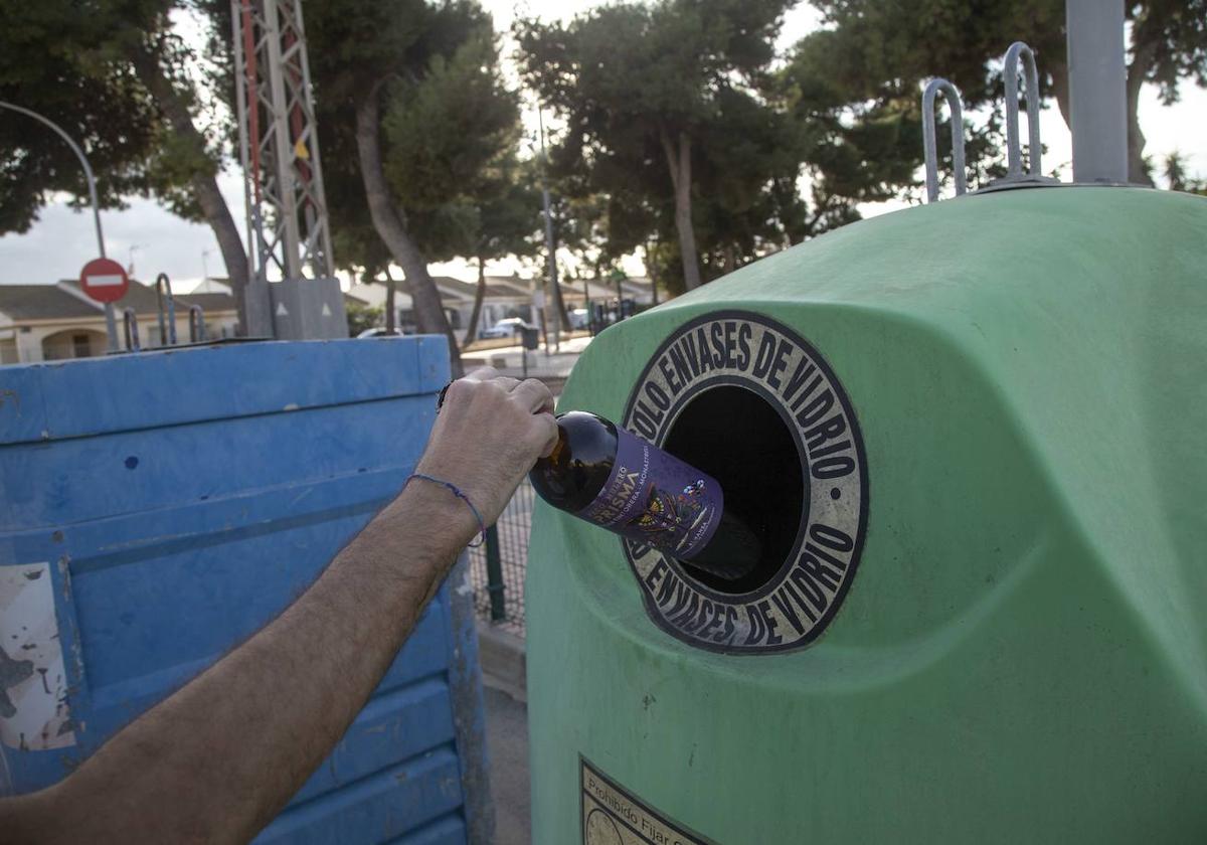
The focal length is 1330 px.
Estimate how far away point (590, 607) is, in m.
1.165
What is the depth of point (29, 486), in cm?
137.6
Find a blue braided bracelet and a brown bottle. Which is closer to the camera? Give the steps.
Blue braided bracelet: at (459, 496), depth ≈ 94.5 cm
Brown bottle: at (645, 495), depth ≈ 104.1 cm
Compare the depths: 94.5 < 104.1
Closer: blue braided bracelet
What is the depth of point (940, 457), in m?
0.903
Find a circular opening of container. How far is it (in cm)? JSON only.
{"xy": [744, 472], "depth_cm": 121.3}
